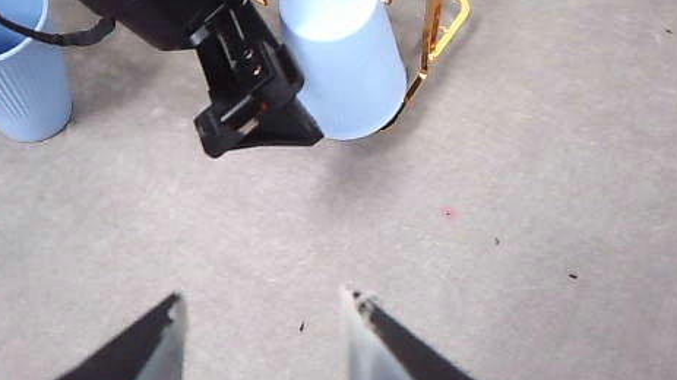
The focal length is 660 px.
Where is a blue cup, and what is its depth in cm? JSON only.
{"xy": [339, 37], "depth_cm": 31.4}
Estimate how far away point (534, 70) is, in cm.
52.1
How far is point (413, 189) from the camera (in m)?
0.472
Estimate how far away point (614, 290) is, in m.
0.440
